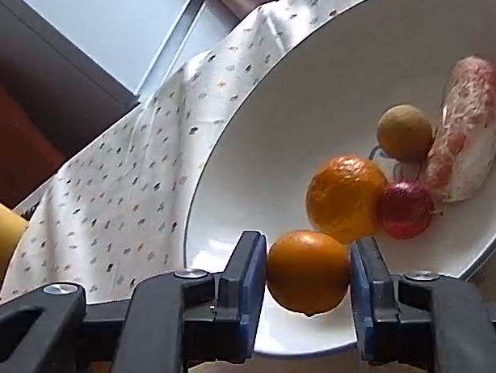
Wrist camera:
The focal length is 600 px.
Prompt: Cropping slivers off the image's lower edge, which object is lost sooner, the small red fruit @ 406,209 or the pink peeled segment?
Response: The small red fruit.

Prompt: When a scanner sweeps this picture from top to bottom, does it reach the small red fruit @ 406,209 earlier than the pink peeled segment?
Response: No.

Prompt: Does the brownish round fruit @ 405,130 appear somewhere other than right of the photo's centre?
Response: No.

